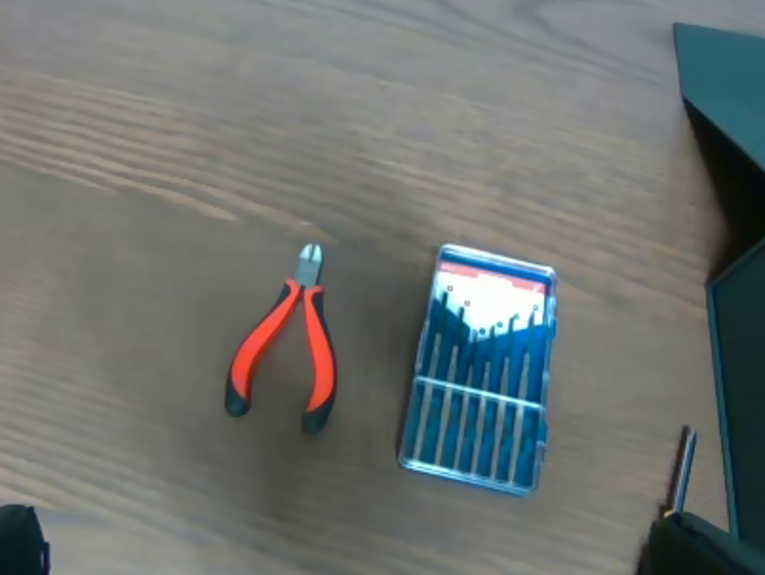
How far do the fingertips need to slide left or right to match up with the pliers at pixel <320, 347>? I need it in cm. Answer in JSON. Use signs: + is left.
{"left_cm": 1.5}
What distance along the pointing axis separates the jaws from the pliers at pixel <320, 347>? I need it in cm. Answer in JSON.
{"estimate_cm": 22.3}
